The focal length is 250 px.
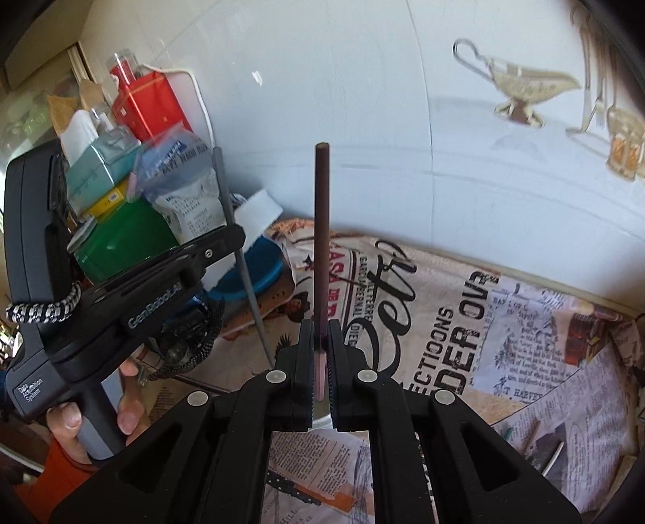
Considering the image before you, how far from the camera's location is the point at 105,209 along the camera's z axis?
35.9cm

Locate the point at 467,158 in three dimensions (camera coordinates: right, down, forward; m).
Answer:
(0.164, -0.117, 0.216)

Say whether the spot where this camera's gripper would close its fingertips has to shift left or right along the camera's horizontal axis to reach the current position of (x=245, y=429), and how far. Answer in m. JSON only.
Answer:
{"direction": "left", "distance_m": 0.019}

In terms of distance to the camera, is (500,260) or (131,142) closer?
(500,260)

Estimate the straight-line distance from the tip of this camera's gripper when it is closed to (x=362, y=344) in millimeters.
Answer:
223

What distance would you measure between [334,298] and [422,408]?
0.331 metres

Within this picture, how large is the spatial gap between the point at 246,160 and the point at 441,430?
0.448 m

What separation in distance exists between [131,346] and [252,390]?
0.167 ft

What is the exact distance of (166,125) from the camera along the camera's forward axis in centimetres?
34.8

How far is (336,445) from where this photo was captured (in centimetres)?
24.7

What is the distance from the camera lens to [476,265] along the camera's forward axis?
0.286m

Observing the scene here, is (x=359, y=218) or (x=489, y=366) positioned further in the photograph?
(x=359, y=218)

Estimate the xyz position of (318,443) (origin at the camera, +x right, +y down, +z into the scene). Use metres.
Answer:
(0.004, 0.221, 0.255)

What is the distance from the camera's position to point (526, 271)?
0.854 feet

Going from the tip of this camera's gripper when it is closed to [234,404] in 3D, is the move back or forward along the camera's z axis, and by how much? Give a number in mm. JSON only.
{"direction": "back", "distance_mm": 66}

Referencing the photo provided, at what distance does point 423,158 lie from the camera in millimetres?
247

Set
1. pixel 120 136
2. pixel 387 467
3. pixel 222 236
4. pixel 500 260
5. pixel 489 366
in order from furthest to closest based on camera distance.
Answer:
pixel 120 136 > pixel 500 260 > pixel 489 366 > pixel 222 236 > pixel 387 467

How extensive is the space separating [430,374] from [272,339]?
0.238 meters

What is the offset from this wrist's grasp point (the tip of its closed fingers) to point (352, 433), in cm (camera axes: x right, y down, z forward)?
(4.5, 16.8, 12.3)

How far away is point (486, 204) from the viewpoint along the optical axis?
24.1 cm

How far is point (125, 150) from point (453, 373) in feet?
2.049

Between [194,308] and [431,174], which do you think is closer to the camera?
[431,174]

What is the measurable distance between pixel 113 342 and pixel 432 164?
1.021 ft

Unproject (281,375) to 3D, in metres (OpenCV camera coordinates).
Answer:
(-0.011, 0.036, 0.076)

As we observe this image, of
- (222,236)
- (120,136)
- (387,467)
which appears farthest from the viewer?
(120,136)

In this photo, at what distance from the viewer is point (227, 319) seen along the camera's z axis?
38.7 cm

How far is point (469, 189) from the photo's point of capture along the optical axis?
0.790 ft
